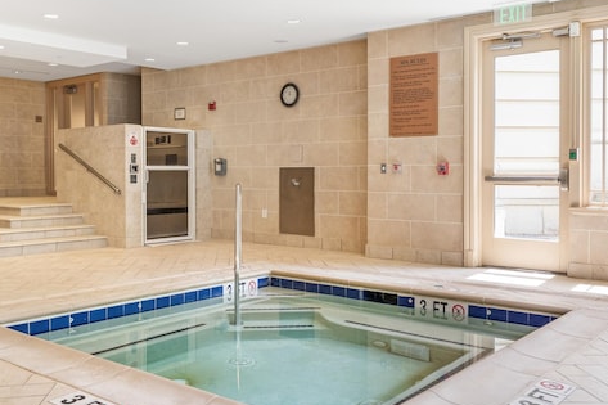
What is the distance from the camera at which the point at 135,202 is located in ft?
25.0

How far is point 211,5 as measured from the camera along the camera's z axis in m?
5.59

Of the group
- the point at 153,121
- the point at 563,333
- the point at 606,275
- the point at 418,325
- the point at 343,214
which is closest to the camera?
the point at 563,333

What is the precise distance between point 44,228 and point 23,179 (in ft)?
12.6

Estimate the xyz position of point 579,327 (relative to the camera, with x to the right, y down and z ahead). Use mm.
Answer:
(1717, 777, 3837)

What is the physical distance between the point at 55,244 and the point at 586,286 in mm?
5707

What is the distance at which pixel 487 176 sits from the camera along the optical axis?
6.17 meters

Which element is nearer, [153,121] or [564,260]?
[564,260]

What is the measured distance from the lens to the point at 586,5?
5.44 meters

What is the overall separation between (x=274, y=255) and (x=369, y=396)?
3685mm

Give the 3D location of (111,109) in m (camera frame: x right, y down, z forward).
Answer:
(-3.24, -1.55, 9.83)

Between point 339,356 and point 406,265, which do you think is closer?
point 339,356

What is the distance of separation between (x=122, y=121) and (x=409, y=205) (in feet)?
18.8

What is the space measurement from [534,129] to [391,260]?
1998 millimetres

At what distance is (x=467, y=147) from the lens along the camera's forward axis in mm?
6123

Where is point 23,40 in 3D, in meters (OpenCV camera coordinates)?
(-3.15, -1.82, 6.52)

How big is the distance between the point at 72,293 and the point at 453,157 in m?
3.91

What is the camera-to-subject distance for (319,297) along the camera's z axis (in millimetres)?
5379

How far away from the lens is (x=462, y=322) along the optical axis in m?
4.63

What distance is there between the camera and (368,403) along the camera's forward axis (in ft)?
10.5

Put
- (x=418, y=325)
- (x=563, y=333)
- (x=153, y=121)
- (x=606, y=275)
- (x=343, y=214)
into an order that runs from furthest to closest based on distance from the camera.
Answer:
1. (x=153, y=121)
2. (x=343, y=214)
3. (x=606, y=275)
4. (x=418, y=325)
5. (x=563, y=333)

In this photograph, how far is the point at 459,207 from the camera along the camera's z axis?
6.23 metres

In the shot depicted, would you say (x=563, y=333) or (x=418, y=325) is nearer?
(x=563, y=333)
